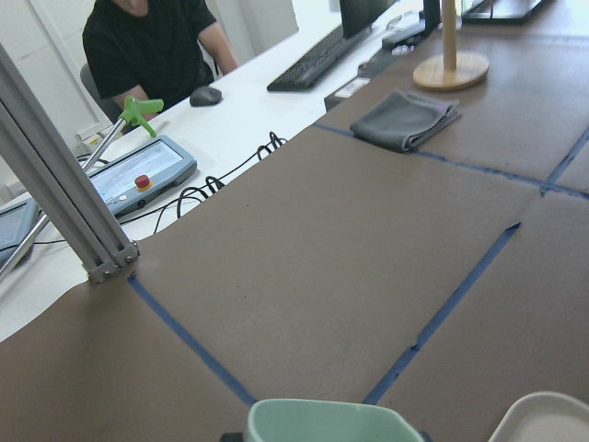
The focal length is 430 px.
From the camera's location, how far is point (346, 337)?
408 mm

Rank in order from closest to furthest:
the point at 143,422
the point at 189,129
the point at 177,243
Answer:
the point at 143,422 → the point at 177,243 → the point at 189,129

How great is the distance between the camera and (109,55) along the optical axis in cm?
136.5

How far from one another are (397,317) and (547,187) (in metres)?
0.25

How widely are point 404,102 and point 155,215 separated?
50.4 centimetres

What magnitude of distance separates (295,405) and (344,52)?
121.7 cm

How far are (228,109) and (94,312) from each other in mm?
771

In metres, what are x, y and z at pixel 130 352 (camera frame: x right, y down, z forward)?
(-0.177, 0.139, 0.460)

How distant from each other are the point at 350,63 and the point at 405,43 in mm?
154

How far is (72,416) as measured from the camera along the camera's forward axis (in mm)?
414

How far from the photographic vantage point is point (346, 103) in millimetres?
785

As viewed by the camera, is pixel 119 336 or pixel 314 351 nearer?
pixel 314 351

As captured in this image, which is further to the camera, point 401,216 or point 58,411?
point 401,216

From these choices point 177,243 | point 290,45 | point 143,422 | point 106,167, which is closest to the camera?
point 143,422

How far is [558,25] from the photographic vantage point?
0.81m

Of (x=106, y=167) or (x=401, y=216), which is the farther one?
(x=106, y=167)

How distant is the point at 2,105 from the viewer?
1.378ft

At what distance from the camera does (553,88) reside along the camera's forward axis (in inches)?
25.64

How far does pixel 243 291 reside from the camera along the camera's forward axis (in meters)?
0.49

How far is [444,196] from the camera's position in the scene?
526 mm

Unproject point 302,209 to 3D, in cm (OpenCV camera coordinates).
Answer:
(1.0, -1.8, 57.6)

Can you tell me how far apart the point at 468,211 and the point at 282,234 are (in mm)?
225

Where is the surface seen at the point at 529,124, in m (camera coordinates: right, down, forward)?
(0.329, -0.137, 0.597)
